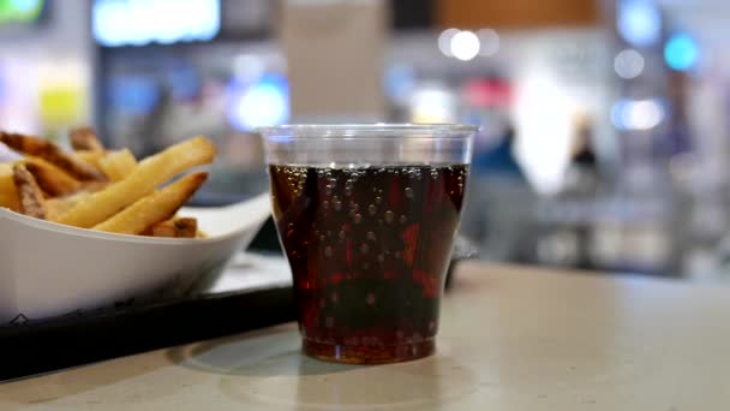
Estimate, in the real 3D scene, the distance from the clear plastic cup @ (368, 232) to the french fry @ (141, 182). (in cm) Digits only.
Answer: 10.1
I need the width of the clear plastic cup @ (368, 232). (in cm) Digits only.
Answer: 9.9
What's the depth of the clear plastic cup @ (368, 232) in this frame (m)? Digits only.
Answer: 0.563
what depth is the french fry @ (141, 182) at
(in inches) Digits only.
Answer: 22.7
